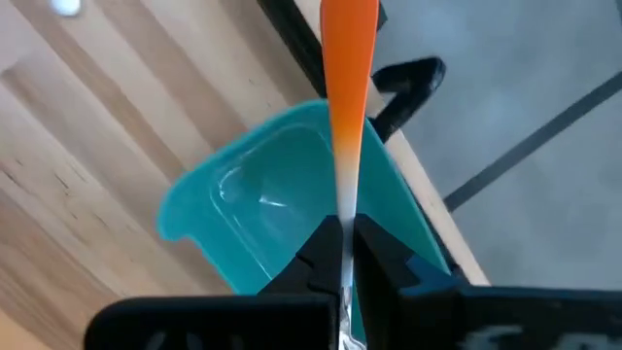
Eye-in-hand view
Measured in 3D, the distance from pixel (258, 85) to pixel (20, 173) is 8 inches.
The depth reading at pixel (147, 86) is 9 inches.
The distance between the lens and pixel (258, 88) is 10 inches.
